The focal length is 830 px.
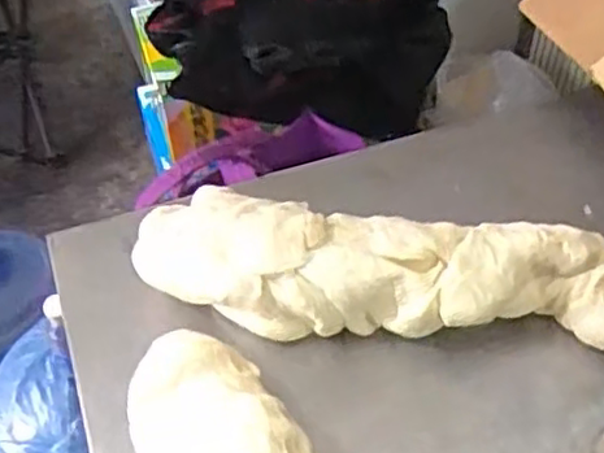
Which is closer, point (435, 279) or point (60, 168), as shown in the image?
point (435, 279)

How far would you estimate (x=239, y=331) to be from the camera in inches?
23.04

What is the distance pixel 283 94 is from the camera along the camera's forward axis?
961 millimetres

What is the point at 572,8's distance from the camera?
2.510 feet

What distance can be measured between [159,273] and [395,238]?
16.5cm

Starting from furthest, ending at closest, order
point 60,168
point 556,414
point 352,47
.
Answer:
point 60,168 → point 352,47 → point 556,414

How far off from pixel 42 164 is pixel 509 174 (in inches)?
54.86

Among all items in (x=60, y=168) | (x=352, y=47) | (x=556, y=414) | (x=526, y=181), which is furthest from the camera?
(x=60, y=168)

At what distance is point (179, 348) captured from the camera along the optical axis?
532mm

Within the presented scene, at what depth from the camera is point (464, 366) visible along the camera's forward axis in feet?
1.88

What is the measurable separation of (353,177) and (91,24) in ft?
5.72

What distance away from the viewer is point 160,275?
57.3cm

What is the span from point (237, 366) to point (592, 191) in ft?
1.13

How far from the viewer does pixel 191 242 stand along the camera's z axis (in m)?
0.56

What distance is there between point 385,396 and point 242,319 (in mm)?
110

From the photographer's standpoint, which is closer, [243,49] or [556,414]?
[556,414]

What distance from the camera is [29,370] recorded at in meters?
1.03

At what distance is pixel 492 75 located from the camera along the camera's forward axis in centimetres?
108.3

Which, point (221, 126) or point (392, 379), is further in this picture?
point (221, 126)

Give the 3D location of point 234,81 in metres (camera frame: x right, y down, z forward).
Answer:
(-0.078, -0.168, 0.952)

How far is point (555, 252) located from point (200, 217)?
245 mm

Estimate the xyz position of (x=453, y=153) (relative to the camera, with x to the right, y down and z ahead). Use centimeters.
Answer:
(12.7, -6.1, 69.3)

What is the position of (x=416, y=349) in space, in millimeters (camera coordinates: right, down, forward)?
(80, 86, 582)
